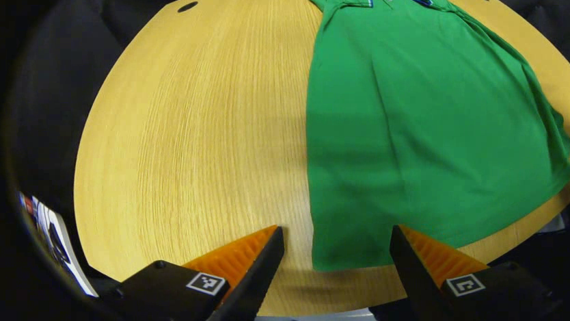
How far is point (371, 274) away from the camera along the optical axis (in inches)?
5.33

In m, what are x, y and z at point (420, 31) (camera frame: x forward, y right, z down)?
(0.199, 0.166, -0.195)

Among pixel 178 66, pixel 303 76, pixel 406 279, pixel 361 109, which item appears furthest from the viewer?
pixel 178 66

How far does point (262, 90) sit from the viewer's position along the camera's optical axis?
0.203 meters

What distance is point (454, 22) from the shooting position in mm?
198

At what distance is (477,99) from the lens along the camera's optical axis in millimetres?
152

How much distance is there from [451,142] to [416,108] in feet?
0.156

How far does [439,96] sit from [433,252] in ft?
0.540

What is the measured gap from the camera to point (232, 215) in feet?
0.543

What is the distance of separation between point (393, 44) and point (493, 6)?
0.526 metres

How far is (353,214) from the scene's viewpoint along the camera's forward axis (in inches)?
5.95

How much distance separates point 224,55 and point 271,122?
139mm

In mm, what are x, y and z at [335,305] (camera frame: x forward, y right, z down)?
(132, 28, 129)

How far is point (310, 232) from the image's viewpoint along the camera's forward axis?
0.154 m

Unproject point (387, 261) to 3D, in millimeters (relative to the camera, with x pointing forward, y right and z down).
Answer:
(135, 70, 88)

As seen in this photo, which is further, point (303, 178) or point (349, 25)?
point (349, 25)

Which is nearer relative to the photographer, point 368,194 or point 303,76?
point 368,194

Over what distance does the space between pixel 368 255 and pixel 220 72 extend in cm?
25.1

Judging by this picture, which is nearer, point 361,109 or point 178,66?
point 361,109

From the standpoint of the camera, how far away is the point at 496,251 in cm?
10.9

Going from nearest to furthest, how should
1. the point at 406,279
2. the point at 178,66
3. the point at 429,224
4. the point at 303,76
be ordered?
the point at 406,279 < the point at 429,224 < the point at 303,76 < the point at 178,66

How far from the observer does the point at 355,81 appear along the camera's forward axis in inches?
7.42

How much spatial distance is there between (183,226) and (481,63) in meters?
0.387
